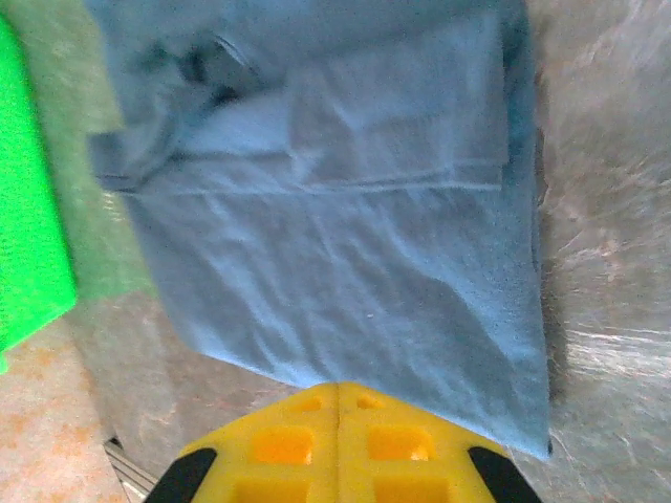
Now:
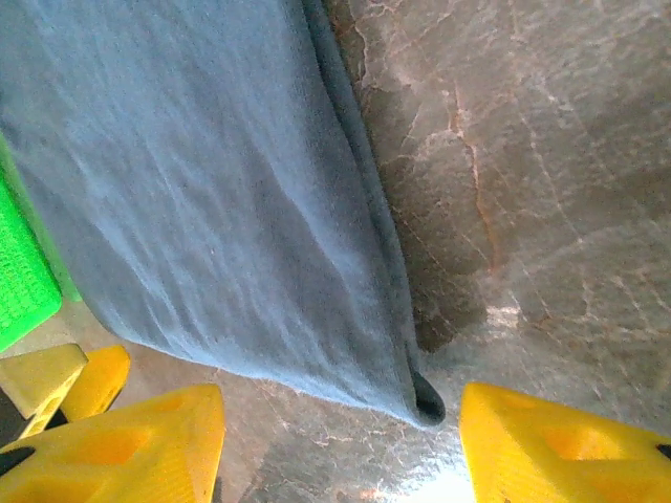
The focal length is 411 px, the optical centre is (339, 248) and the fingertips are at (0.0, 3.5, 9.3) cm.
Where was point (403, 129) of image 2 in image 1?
[562, 242]
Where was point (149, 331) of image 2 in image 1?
[253, 356]
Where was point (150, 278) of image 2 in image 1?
[275, 317]
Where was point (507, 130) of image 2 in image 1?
[640, 260]
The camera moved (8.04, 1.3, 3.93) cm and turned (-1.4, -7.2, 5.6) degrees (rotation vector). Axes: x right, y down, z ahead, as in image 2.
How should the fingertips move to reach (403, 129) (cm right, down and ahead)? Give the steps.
Match in image 1: (562, 242)
Lens distortion: small
Corrected for the turn = (562, 242) rotated by (1.4, 7.2, -5.6) degrees = (632, 205)
Disparity in x = 632 - 403 = 229 px
Pixels from centre = 632 - 339 = 293 px
Depth = (focal length * move right - pixels from centre * move ahead) / disparity = (411 * 8.04 - 293 * 3.93) / 229 = (3304.44 - 1151.49) / 229 = 2152.95 / 229 = 9.4 cm
Right of the camera = (x - centre x) * depth / focal length = (403 - 339) * 9.4 / 411 = 1.5 cm
Down from the camera = (y - centre y) * depth / focal length = (129 - 248) * 9.4 / 411 = -2.7 cm
Offset = (right, down, depth) - fingertips = (1.5, -2.7, 9.4) - (0.0, 3.5, 9.3) = (1.5, -6.2, 0.1) cm
Between the fingers? no
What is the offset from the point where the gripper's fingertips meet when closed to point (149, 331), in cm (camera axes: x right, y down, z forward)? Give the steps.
Match in image 1: (253, 356)
Lens distortion: small
Corrected for the turn = (253, 356) rotated by (1.4, 7.2, -5.6) degrees = (316, 349)
Disparity in x = 316 - 149 = 167 px
Pixels from centre = 316 - 339 = -23 px
Depth = (focal length * move right - pixels from centre * move ahead) / disparity = (411 * 8.04 - (-23) * 3.93) / 167 = (3304.44 - (-90.39)) / 167 = 3394.83 / 167 = 20.3 cm
Right of the camera ~ -9.5 cm
Down from the camera ~ 4.2 cm
Offset = (right, down, depth) - fingertips = (-9.5, 4.2, 20.3) - (0.0, 3.5, 9.3) = (-9.5, 0.7, 11.0) cm
Between the fingers? no
